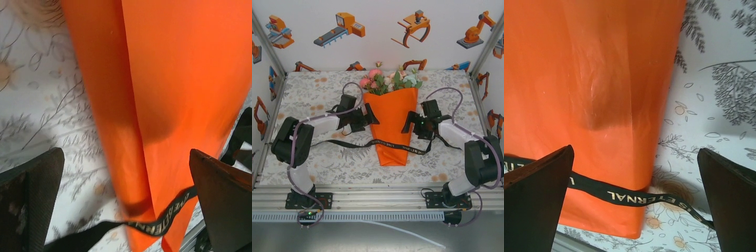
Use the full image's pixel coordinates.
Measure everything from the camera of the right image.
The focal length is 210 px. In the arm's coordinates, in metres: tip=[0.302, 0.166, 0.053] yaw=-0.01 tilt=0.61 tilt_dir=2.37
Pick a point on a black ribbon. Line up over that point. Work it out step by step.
Black ribbon: pixel (625, 195)
Spot straight below the gripper: (641, 144)
Offset right in the picture ≈ -0.016 m
Offset up in the picture ≈ -0.061 m
Picture right, in the arm's axes = (cos(yaw), sin(yaw)) = (cos(-0.01), sin(-0.01)) = (1.000, -0.010)
Picture up, in the arm's axes = (-sin(yaw), cos(yaw)) = (0.010, 1.000)
Move = offset right × picture right + offset up × picture up = -0.016 × (1.000, -0.010) + (-0.061) × (0.010, 1.000) = (-0.017, -0.061) m
Goal = tip + move = (0.302, 0.166) + (-0.017, -0.061) = (0.285, 0.105) m
Length of the move = √((-0.017)² + (-0.061)²) = 0.063 m
Lined up before the move (within 0.02 m)? 0.063 ≥ 0.02, so no
